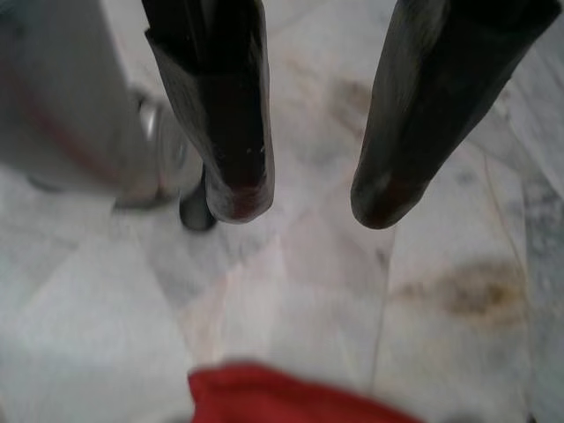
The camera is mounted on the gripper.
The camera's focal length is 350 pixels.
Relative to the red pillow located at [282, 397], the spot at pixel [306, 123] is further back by 14.7 cm.
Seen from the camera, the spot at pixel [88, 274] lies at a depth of 57.3 cm.
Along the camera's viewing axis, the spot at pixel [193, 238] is 59.4 cm out.
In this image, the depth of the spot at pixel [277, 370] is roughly 56.0 cm.
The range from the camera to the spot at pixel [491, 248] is 63.1 cm.
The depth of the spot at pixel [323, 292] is 59.5 cm.
